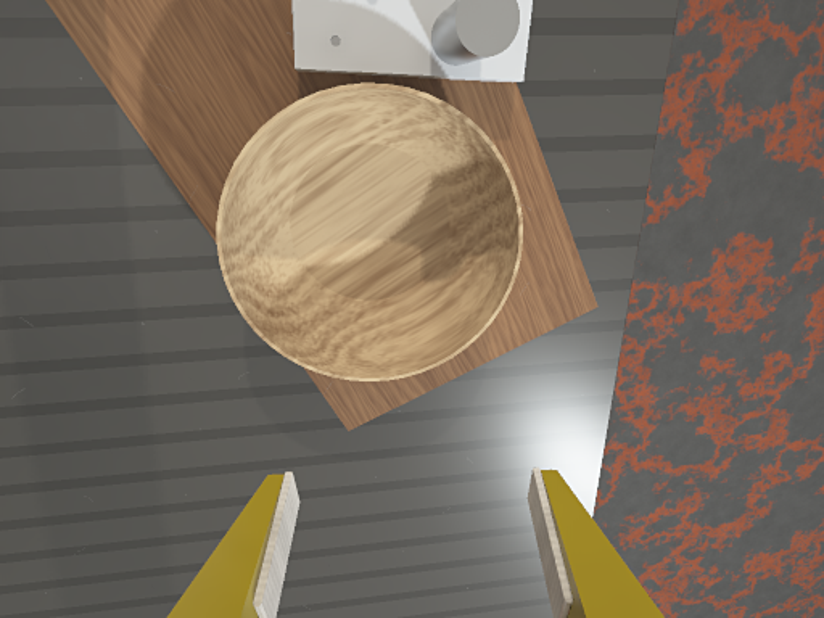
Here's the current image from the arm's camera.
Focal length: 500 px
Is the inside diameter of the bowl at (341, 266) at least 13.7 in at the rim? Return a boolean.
False

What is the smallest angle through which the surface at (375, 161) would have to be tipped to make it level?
0°.

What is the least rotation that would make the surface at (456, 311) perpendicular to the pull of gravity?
61°.

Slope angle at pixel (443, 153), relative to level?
45°.

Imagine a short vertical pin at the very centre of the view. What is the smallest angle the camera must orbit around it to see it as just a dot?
24°.

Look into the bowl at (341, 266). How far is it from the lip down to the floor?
2.2 in.

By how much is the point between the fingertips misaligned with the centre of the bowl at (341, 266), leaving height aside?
0.6 in.

